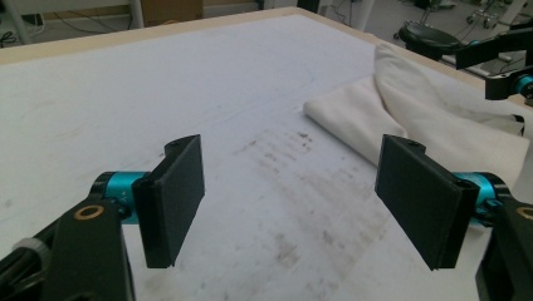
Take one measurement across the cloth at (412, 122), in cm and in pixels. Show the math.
Actual size ~ 16.8 cm
Edge pixels: (345, 85), (515, 180)
Apparent size = sqrt((515 - 345)**2 + (180 - 85)**2) = 195 px
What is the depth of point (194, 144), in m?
0.100
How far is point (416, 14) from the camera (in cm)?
298.6
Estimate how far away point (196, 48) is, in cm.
37.0
